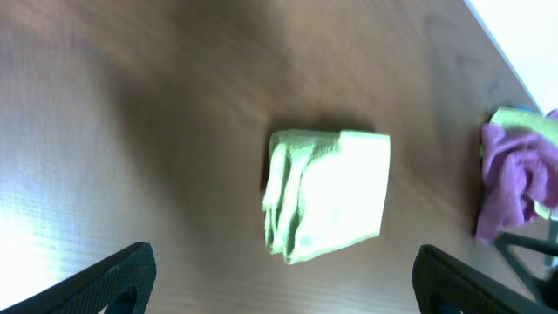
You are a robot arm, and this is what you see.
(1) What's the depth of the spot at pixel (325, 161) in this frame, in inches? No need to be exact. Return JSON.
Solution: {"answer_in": 10}
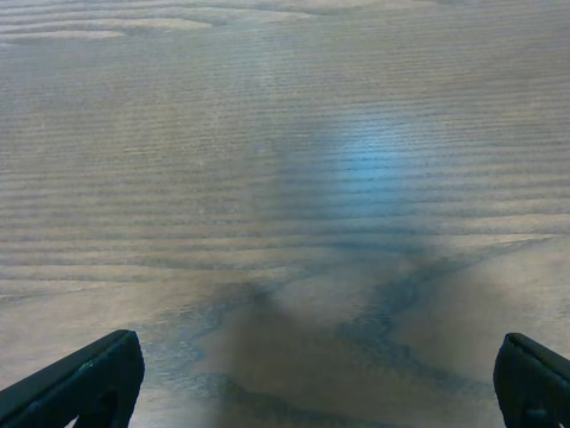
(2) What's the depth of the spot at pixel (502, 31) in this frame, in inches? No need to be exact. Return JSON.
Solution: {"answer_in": 10}
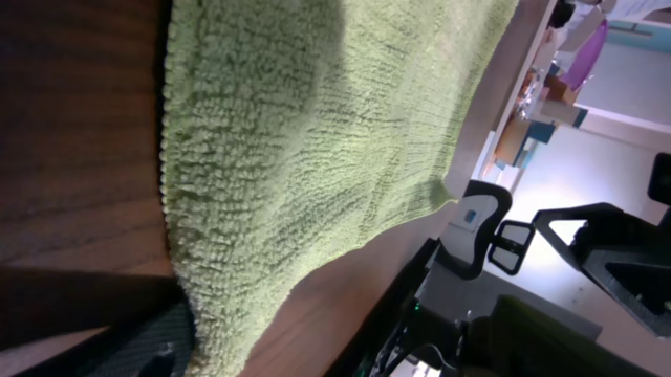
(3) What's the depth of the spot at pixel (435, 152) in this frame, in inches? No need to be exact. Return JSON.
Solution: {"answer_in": 11}
